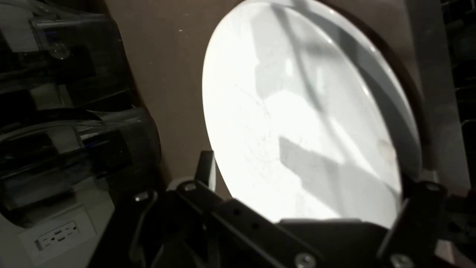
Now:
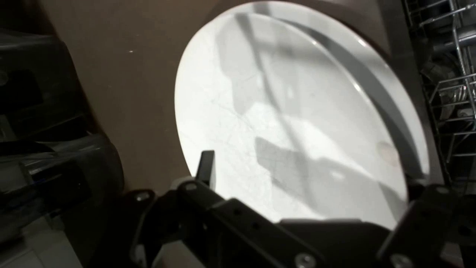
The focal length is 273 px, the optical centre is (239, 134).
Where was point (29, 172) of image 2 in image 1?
[81, 136]
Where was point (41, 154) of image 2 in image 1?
[91, 122]
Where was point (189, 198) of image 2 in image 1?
on the gripper
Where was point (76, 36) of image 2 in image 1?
[125, 14]
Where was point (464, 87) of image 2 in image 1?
out of view
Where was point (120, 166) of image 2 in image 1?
[158, 139]
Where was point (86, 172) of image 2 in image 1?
[128, 141]
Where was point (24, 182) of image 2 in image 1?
[77, 144]
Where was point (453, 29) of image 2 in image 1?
out of view
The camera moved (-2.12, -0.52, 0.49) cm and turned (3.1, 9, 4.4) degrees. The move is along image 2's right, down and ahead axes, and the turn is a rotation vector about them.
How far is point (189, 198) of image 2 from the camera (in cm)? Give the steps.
Match in image 1: it moves with the camera, so can't triangulate
Depth ≈ 10.7 cm
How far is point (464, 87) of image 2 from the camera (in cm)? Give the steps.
Match in image 1: out of view, so can't triangulate
Depth ≈ 37.4 cm
